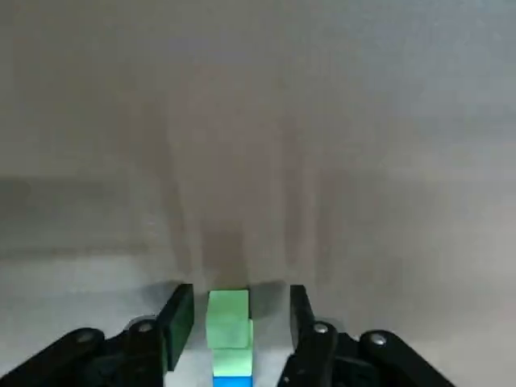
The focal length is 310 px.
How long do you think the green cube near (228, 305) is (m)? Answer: 0.026 m, roughly.
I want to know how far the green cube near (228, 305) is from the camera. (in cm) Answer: It's about 14.5 cm away.
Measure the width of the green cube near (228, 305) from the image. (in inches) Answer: My estimate is 0.7 in.
